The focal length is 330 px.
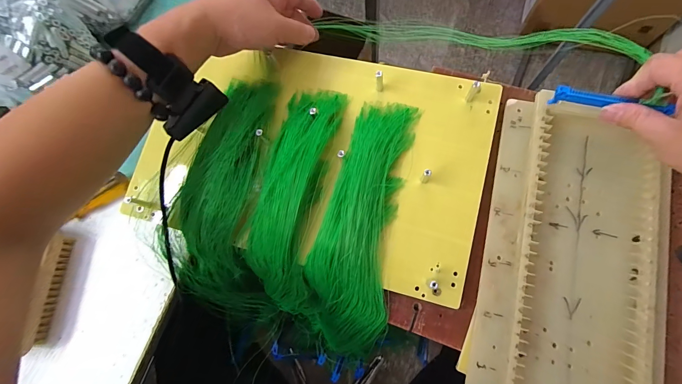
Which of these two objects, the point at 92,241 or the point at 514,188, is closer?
the point at 514,188

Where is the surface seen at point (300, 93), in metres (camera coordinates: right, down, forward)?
(-0.048, -0.117, 0.388)

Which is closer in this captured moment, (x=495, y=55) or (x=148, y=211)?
(x=148, y=211)

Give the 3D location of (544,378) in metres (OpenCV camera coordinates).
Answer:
(0.191, 0.176, 0.308)

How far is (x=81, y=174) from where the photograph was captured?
0.264 m

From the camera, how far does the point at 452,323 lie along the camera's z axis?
1.112 feet

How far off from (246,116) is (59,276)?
303 millimetres

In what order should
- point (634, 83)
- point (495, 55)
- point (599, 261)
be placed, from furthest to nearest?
point (495, 55) > point (599, 261) > point (634, 83)

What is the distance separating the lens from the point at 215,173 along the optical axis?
1.120 ft

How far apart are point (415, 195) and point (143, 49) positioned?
284mm

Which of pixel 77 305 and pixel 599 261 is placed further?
pixel 77 305

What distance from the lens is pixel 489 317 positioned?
1.059ft

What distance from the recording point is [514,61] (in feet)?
3.672

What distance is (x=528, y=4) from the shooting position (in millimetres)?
1060

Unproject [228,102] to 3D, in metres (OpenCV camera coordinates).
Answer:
(-0.123, -0.098, 0.358)

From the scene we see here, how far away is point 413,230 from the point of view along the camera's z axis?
34.2cm

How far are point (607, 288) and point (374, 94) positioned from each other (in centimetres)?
30.4

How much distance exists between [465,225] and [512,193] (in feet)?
0.216

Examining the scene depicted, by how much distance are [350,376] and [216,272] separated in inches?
29.37

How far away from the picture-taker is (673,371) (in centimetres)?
29.9

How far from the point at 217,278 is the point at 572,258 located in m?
0.397

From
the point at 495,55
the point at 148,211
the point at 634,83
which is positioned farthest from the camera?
the point at 495,55

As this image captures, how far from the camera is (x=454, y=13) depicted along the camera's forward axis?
3.908 ft
